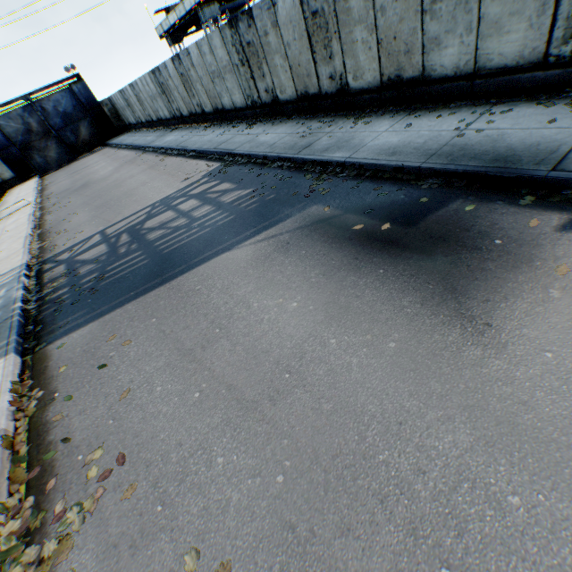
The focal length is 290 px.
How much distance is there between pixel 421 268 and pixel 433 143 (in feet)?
11.5

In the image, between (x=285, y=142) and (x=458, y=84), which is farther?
(x=285, y=142)

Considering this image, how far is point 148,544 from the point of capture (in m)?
2.51

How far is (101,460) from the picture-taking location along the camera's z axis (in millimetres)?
3264

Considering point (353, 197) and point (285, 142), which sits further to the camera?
point (285, 142)

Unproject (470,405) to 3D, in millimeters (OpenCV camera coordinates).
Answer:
(1587, 1026, 2459)

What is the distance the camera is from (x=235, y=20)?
10.4 m

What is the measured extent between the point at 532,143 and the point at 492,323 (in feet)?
12.0

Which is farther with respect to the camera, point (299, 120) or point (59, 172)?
point (59, 172)

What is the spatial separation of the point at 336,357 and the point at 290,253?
7.54ft

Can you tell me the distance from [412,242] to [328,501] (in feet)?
11.0

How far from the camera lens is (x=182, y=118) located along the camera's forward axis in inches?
768

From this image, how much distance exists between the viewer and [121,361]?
4.40m

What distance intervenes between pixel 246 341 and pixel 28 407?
358 centimetres

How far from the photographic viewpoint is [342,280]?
4078mm

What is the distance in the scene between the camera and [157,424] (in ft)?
11.1

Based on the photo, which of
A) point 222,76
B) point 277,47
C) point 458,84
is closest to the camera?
point 458,84

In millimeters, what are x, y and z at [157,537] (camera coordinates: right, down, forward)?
(-1131, 2218, 2521)

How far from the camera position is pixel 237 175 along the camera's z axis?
9.00m

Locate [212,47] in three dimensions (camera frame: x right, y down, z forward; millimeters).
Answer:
(-3205, -10352, 12430)

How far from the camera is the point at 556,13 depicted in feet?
16.1

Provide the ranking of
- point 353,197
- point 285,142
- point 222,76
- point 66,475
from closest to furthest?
point 66,475
point 353,197
point 285,142
point 222,76

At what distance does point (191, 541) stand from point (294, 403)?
1.41m
